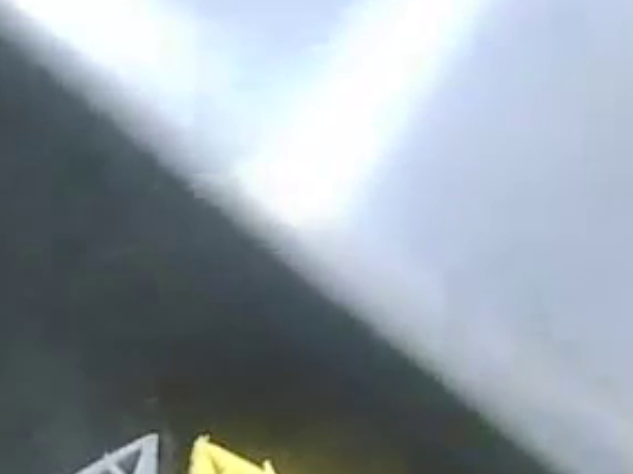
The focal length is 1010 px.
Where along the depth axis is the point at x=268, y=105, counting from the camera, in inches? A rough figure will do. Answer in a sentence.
The image puts the point at x=268, y=105 at a depth of 6 inches.
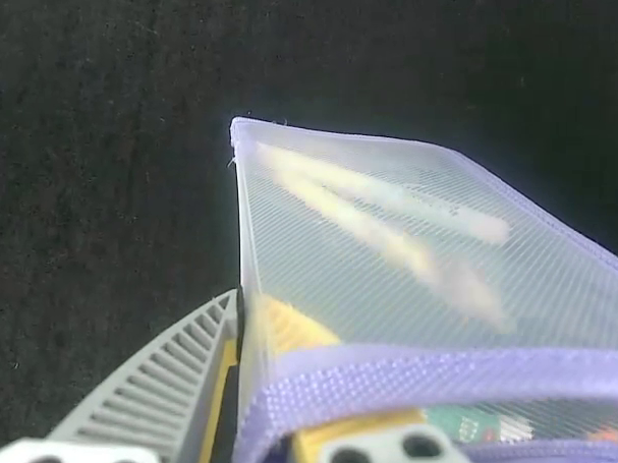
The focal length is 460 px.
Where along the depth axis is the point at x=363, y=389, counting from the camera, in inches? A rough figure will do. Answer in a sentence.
The image puts the point at x=363, y=389 at a depth of 3 inches.
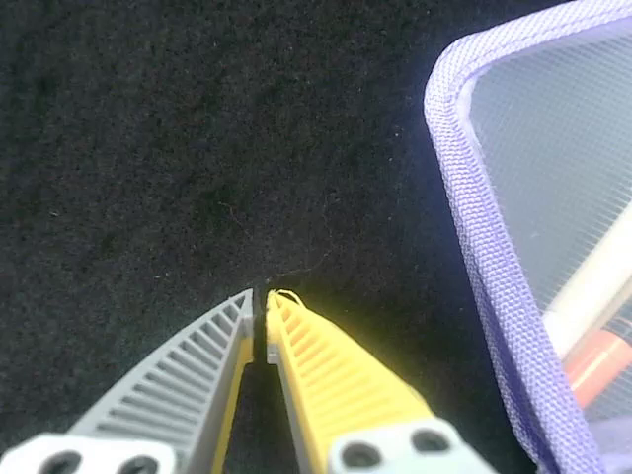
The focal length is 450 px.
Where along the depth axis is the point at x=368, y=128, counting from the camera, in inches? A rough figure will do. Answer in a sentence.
The image puts the point at x=368, y=128 at a depth of 5 inches.
